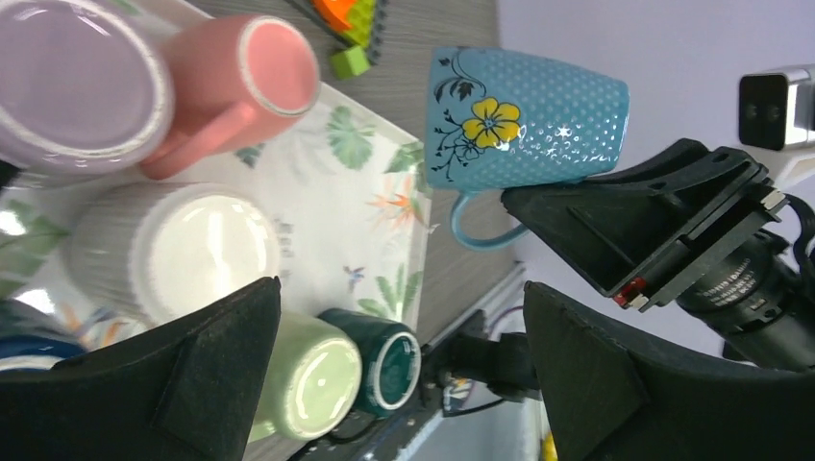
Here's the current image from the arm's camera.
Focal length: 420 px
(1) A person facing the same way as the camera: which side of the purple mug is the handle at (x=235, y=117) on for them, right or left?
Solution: right
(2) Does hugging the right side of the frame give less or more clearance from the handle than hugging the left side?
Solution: more
